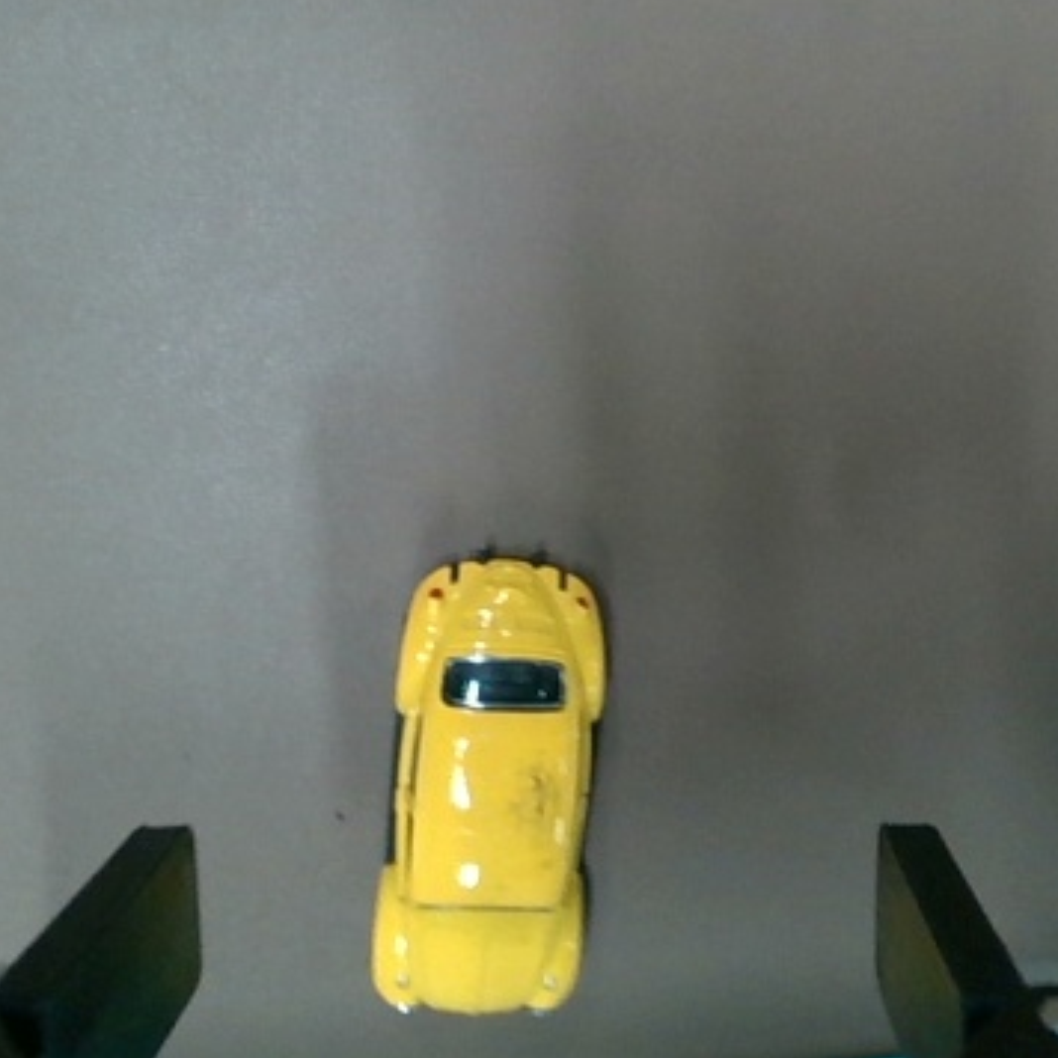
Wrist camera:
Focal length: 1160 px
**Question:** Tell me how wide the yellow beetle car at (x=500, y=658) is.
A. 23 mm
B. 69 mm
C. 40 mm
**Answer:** C.

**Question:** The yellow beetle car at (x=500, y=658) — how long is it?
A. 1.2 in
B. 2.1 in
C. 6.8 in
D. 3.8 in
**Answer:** D.

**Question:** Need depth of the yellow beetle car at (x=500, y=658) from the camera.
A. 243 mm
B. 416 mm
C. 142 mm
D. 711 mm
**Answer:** A.

